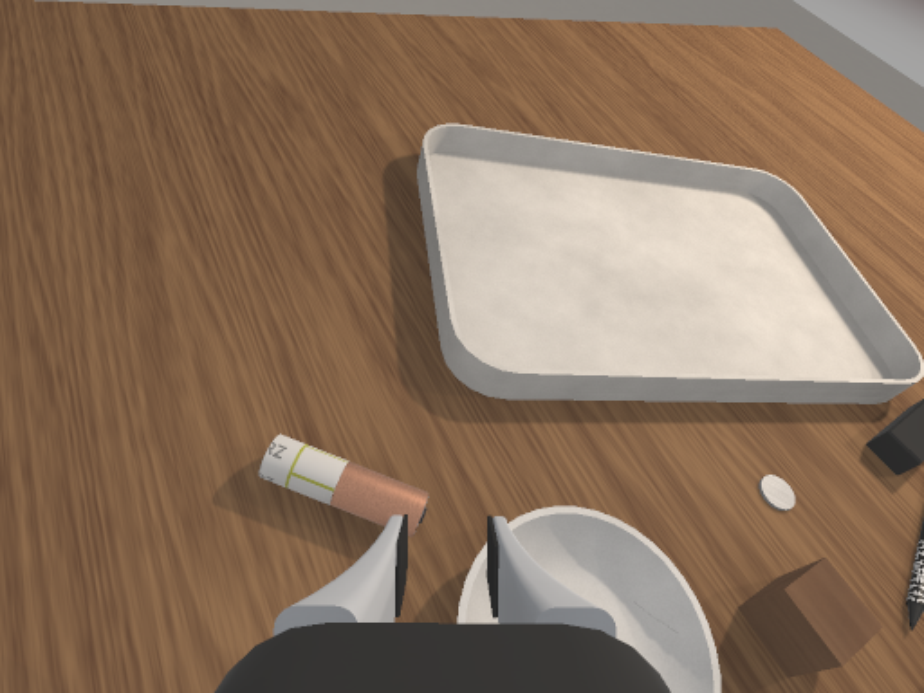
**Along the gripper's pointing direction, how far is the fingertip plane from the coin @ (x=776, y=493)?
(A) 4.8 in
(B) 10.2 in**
(A) 4.8 in

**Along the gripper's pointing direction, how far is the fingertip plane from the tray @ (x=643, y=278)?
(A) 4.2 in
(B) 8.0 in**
(B) 8.0 in

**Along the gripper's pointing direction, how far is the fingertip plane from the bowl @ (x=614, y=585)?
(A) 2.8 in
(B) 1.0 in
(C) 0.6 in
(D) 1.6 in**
(A) 2.8 in

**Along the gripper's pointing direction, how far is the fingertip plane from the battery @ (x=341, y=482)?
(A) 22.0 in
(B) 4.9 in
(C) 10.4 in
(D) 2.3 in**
(D) 2.3 in

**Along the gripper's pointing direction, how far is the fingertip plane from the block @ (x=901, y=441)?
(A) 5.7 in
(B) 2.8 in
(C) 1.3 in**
(A) 5.7 in

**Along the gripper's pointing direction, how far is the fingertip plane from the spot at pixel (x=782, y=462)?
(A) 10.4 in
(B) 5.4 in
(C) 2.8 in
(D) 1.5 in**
(B) 5.4 in

